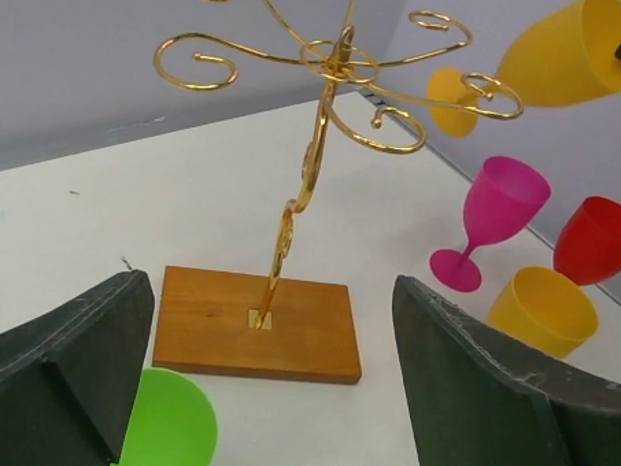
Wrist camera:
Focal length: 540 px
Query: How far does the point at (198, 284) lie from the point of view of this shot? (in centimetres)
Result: The camera is 57.9 centimetres from the point at (198, 284).
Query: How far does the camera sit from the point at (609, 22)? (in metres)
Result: Estimated at 0.422 metres.
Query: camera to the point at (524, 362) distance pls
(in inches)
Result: I'd estimate 3.4 inches.
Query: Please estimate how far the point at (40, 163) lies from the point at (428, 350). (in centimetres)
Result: 68.0 centimetres
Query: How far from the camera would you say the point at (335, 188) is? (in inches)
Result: 31.3 inches.
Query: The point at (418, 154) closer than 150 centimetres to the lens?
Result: Yes.
